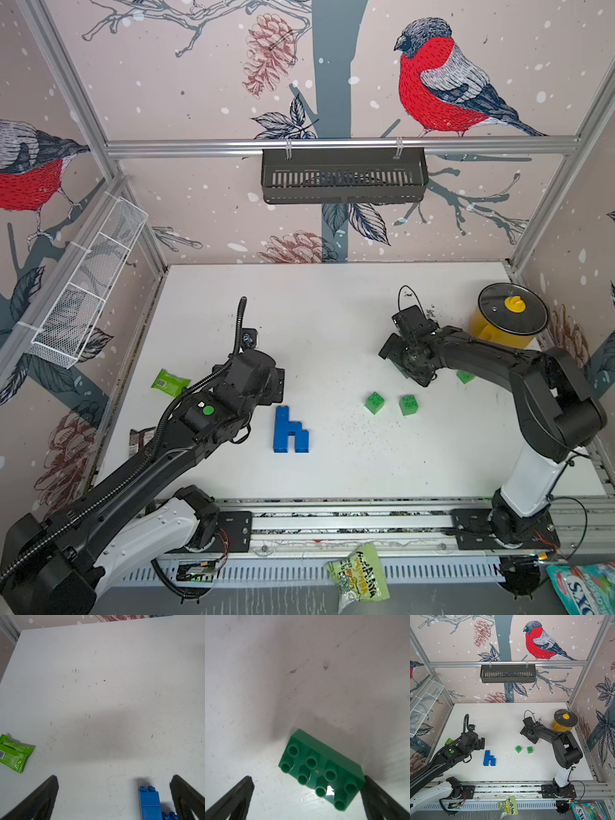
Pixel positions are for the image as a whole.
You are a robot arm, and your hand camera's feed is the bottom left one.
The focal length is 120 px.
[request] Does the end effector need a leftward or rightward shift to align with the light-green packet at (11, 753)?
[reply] left
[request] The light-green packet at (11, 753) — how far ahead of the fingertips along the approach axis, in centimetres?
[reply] 12.8 centimetres
